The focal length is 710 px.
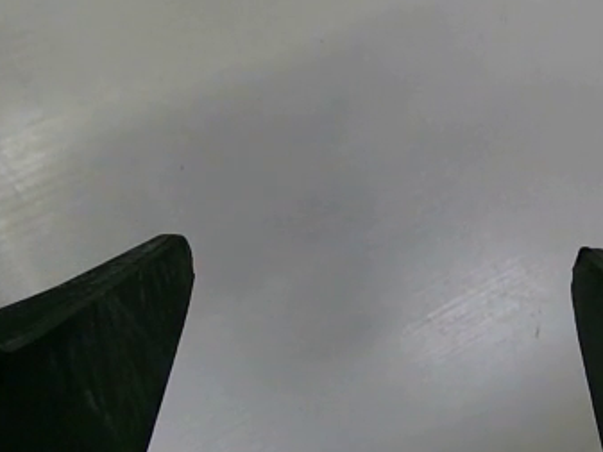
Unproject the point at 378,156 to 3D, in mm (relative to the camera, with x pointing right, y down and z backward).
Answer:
(39, -36, -355)

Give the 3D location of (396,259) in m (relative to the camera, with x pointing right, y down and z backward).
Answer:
(0.049, 0.017, -0.362)

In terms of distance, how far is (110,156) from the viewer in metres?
0.323

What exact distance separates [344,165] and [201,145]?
2.75 inches

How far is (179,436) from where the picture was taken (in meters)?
0.341

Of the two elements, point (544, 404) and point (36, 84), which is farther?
point (544, 404)

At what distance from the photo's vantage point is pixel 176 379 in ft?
1.111

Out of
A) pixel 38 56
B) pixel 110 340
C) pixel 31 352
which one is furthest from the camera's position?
pixel 38 56

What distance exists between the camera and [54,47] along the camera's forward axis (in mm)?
313

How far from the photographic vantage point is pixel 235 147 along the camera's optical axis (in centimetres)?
33.6

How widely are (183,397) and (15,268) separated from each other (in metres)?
0.093

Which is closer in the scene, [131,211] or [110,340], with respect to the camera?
[110,340]

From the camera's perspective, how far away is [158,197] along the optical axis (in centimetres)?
32.9

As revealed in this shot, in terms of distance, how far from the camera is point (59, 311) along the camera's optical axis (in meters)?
0.107

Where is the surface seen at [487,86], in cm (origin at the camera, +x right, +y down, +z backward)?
(10.0, -7.5, -36.7)

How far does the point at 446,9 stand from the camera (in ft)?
1.174

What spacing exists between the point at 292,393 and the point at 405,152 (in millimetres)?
132

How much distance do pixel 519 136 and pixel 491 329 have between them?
108 mm

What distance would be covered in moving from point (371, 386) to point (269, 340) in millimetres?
60

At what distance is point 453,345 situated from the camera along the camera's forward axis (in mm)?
374

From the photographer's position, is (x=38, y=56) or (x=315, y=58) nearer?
(x=38, y=56)

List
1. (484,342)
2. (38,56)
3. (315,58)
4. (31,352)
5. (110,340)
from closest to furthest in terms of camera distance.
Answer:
(31,352), (110,340), (38,56), (315,58), (484,342)

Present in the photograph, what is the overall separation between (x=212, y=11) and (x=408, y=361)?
200mm
